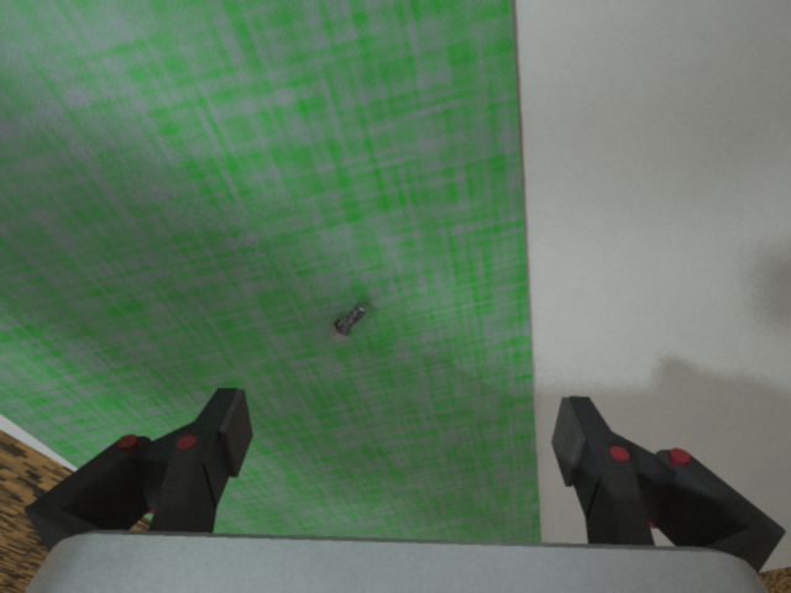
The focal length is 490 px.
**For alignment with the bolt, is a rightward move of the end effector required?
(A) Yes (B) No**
B

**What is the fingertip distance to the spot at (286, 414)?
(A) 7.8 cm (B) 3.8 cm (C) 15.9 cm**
C

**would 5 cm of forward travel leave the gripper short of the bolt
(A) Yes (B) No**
A

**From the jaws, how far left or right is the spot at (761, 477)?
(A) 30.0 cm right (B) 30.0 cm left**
A

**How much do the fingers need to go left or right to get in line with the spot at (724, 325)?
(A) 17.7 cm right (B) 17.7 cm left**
A

